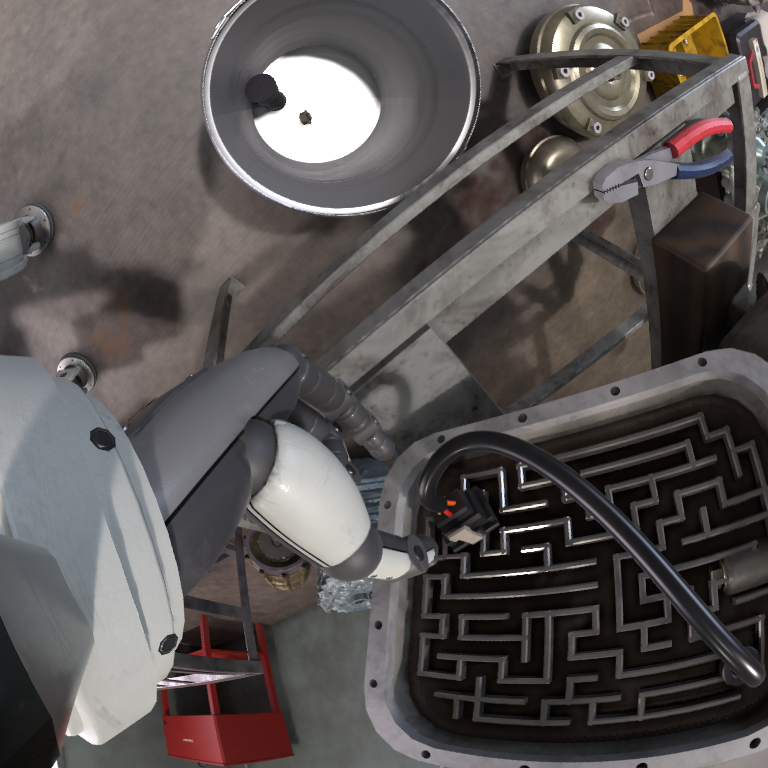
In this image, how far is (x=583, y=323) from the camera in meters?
0.936

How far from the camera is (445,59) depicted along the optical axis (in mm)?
289

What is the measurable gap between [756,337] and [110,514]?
0.313 meters

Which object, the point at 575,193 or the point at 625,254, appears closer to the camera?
the point at 575,193

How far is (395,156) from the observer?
408 mm

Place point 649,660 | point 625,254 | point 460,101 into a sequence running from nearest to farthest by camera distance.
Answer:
point 649,660 < point 460,101 < point 625,254

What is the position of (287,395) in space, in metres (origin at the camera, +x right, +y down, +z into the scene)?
(-0.026, 0.003, 0.095)

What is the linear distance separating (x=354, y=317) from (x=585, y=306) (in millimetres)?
650

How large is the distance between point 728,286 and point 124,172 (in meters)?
0.783

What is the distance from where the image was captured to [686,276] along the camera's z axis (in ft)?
0.689

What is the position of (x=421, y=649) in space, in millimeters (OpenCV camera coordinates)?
(22, 156, 174)

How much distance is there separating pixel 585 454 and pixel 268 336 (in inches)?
11.62

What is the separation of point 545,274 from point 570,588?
0.793 m

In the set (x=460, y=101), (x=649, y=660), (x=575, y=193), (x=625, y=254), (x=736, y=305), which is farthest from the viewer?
(x=625, y=254)

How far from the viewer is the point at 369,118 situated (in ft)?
1.575

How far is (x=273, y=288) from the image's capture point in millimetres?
632

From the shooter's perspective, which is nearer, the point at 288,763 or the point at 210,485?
the point at 210,485

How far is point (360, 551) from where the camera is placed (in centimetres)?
8.6

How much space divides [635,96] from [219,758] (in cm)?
270.9

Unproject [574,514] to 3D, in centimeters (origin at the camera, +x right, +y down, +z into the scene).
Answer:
(10.5, 7.2, 17.3)

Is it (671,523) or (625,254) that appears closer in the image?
(671,523)

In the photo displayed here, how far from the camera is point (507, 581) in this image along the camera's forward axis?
176 mm

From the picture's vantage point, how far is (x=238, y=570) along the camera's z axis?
0.869 meters
